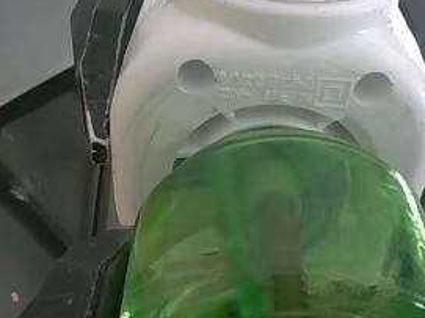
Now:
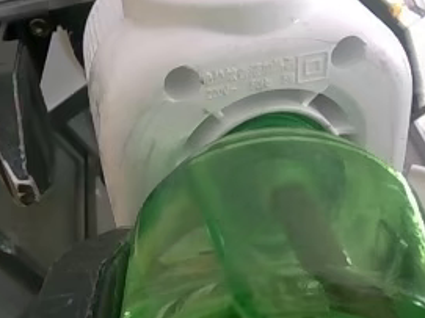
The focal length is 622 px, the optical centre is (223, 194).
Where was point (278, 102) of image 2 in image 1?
moved
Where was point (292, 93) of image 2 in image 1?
moved
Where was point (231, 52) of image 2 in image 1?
moved
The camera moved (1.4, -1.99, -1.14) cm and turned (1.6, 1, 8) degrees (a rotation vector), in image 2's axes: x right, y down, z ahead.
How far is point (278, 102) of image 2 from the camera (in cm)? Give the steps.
Match in image 1: it moved, so can't triangulate
Estimated depth ~ 10.0 cm
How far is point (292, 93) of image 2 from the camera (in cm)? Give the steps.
Match in image 1: it moved, so can't triangulate
Estimated depth ~ 10.1 cm
